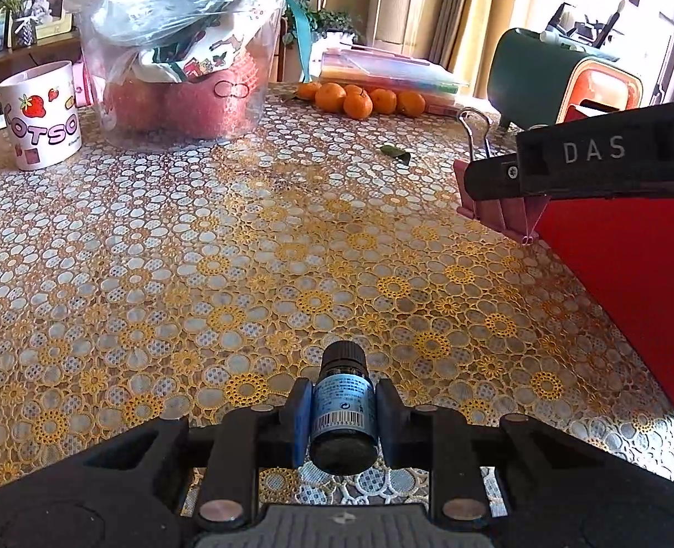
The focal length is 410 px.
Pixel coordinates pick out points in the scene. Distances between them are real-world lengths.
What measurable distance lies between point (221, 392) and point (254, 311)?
0.05 metres

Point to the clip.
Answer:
(505, 211)

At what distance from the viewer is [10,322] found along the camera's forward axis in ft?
0.61

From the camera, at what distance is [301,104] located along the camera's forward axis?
49.1 centimetres

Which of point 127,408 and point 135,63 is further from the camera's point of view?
point 135,63

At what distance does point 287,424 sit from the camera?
0.10m

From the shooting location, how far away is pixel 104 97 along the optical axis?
32.7cm

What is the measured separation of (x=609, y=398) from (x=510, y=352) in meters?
0.07

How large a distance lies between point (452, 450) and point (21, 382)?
0.20 m

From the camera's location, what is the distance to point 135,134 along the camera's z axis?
0.36 metres

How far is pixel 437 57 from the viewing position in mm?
1515

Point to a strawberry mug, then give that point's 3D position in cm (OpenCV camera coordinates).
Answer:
[37,119], at (-28.3, -14.8, 29.7)

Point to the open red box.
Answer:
[624,274]

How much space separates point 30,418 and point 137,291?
3.82 inches

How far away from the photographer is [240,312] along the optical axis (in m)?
0.22

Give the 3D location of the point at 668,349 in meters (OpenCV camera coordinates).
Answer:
(0.205, 0.045, 0.193)

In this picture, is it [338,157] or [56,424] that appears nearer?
[56,424]

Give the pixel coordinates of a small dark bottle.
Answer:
(343, 415)

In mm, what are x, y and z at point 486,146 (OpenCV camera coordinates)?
(170, -146, 437)

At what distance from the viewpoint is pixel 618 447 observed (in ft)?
0.54

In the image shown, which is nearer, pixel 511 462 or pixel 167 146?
pixel 511 462
